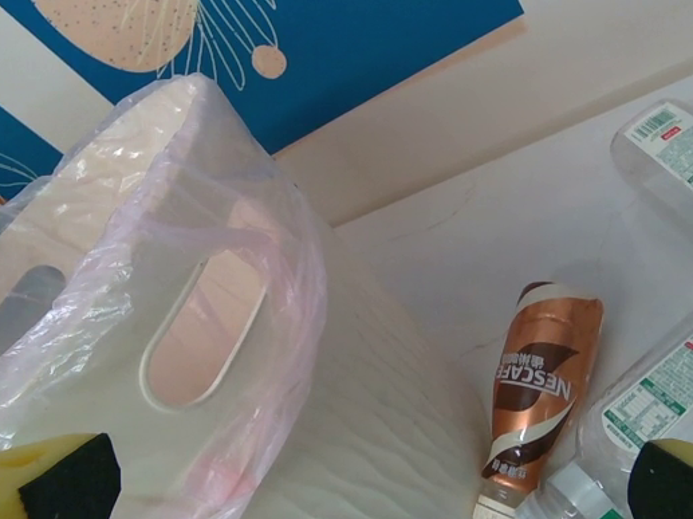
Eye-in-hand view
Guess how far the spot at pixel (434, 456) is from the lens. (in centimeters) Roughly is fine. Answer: That's 30 cm.
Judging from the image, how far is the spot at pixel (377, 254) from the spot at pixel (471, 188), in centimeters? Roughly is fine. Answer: Around 13 cm, point to point.
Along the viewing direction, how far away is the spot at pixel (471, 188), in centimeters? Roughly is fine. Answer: Close to 56 cm.
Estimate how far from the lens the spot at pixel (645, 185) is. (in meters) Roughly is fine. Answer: About 0.42 m from the camera.
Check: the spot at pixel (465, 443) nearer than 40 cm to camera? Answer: Yes
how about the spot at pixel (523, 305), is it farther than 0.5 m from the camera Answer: No
